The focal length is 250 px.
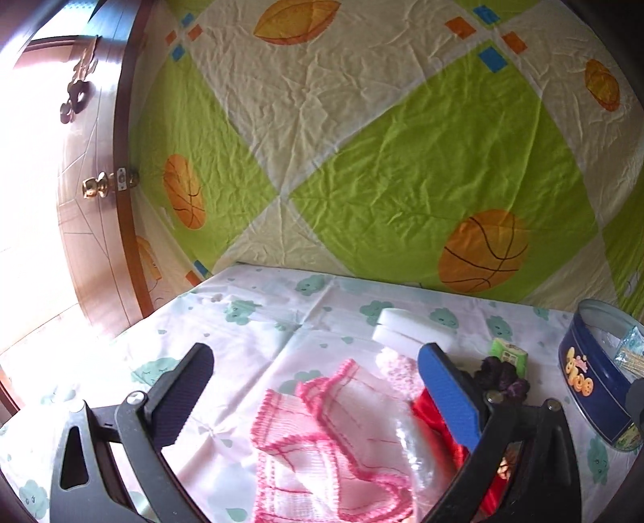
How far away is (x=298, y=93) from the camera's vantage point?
0.933 ft

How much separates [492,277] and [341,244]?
0.25 metres

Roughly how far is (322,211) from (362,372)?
0.790ft

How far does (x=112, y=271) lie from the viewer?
1.713 feet

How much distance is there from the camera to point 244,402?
187 millimetres

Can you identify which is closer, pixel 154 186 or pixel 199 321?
pixel 199 321

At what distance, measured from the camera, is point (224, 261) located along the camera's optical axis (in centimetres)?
49.4

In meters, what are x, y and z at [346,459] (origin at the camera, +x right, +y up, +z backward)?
(0.017, -0.100, -0.105)

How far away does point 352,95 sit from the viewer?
264 mm

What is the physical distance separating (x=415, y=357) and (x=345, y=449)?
3.12 inches

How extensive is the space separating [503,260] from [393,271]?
181 millimetres

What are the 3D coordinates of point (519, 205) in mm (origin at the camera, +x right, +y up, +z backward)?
(283, 96, -242)

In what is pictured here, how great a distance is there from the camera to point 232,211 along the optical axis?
415 millimetres

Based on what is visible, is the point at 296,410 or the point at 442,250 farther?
the point at 442,250

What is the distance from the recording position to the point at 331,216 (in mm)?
351

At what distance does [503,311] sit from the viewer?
30.9 centimetres

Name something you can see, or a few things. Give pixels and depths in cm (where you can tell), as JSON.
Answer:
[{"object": "wooden door", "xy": [81, 201]}, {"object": "red pouch", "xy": [433, 416]}, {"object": "purple scrunchie", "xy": [501, 376], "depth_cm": 14.9}, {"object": "white sponge block", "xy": [411, 328], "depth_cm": 15.9}, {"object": "blue tin", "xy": [584, 382]}, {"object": "pink-and-white knitted cloth", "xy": [334, 423], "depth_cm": 11.8}]
